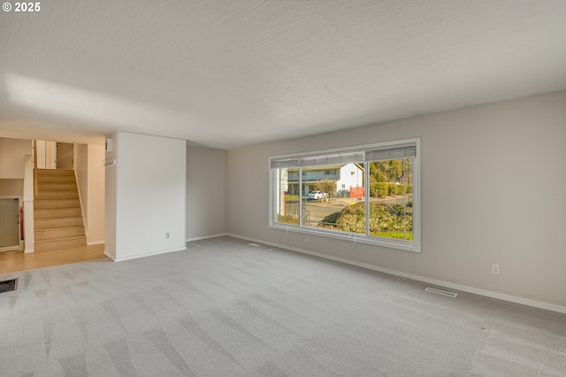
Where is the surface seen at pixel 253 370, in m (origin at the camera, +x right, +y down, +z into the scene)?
(-0.22, 1.34, 1.92)

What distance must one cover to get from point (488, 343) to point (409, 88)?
2.50m

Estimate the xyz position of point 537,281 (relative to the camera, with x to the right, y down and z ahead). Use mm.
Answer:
(2860, 1050, 2934)

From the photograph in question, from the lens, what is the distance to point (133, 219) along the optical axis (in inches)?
194

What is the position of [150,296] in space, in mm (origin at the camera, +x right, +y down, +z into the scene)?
(-1618, 1326, 3191)

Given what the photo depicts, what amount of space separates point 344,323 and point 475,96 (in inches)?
115

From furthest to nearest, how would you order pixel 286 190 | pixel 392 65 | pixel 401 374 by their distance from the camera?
pixel 286 190 → pixel 392 65 → pixel 401 374

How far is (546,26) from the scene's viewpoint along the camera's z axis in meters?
1.71

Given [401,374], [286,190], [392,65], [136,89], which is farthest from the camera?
[286,190]

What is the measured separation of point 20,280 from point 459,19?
5.90 m

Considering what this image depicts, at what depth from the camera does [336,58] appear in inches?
84.0

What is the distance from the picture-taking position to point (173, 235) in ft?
17.9

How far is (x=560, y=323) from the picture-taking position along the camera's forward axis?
2572mm

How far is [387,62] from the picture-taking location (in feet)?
7.22

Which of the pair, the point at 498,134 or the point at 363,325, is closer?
the point at 363,325

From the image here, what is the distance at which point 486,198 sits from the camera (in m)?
3.25

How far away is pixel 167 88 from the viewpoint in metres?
2.75

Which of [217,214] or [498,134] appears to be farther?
[217,214]

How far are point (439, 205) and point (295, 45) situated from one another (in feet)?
9.77

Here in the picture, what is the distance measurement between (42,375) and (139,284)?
5.83 ft

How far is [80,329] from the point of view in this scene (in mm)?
2459

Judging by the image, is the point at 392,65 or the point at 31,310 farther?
the point at 31,310

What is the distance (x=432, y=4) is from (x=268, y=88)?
63.1 inches
